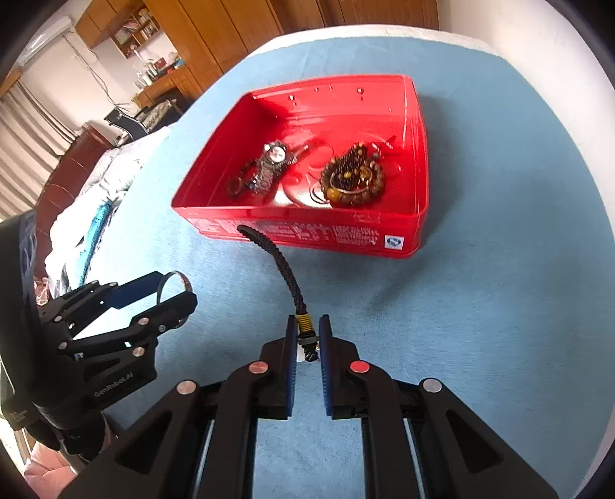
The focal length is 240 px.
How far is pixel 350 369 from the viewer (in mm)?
75

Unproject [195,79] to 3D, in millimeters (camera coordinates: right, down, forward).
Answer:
(-1183, -1935, 1724)

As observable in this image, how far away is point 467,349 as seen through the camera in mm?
151

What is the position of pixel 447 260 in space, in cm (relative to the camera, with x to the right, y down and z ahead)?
(12.5, -0.2, 18.4)

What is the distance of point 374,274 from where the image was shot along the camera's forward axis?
0.655ft

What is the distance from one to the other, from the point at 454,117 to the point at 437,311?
288 mm

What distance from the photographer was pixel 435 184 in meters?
0.216

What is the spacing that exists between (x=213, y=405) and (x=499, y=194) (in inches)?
11.86

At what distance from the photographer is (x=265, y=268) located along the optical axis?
23.2cm

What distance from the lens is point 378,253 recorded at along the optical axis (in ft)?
0.649

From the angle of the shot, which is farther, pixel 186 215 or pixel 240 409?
pixel 186 215

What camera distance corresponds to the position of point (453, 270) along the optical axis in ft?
0.589

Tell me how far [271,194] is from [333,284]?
5.31 inches

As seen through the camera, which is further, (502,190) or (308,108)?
(308,108)

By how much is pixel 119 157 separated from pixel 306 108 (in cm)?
234.2

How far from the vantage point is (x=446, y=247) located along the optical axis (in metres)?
0.189

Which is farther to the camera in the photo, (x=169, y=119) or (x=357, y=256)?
(x=169, y=119)

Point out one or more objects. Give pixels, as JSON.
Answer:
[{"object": "black cord", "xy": [282, 264]}]
